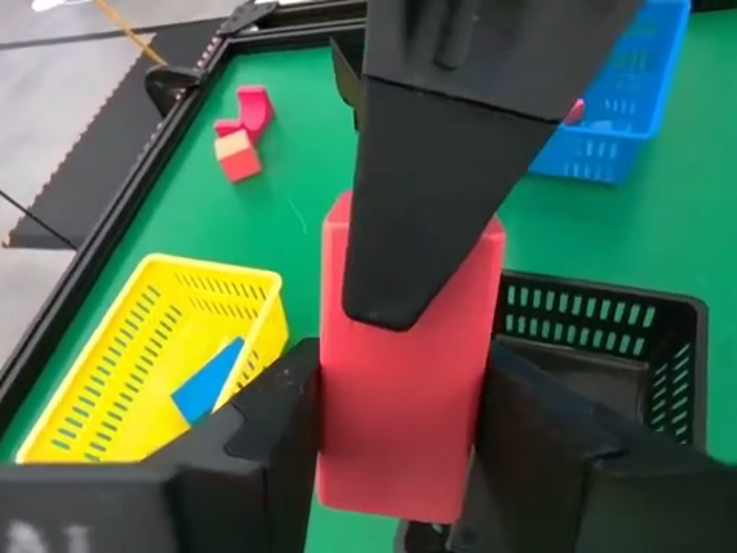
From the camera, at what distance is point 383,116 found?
6.6 centimetres

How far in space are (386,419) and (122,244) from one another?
417mm

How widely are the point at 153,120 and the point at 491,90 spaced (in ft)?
7.720

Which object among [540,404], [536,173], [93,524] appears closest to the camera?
[93,524]

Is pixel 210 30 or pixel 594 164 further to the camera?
pixel 210 30

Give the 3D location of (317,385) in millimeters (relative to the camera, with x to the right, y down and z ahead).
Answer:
(-9, 20, 89)

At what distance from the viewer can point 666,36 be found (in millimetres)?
373

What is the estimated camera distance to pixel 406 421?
91mm

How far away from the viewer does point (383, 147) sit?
67mm

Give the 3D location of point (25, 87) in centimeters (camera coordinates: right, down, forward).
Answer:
(-187.8, -103.6, 263.2)

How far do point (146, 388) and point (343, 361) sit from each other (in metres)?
0.295

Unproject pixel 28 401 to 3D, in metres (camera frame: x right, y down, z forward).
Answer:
(-0.255, 0.093, 0.358)

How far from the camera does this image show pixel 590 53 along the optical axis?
0.060 metres

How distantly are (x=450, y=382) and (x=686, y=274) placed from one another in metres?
0.282

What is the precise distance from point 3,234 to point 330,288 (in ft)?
7.656

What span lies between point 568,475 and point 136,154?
2.226 m

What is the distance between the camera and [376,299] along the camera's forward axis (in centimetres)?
7.5

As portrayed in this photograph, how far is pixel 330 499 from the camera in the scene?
0.324 feet

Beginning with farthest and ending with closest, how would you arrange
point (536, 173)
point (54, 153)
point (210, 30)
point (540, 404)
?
point (210, 30)
point (54, 153)
point (536, 173)
point (540, 404)

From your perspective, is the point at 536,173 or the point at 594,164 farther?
the point at 536,173

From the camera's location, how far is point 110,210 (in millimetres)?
449

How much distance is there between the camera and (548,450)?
0.069 metres

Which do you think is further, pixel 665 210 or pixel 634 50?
pixel 634 50
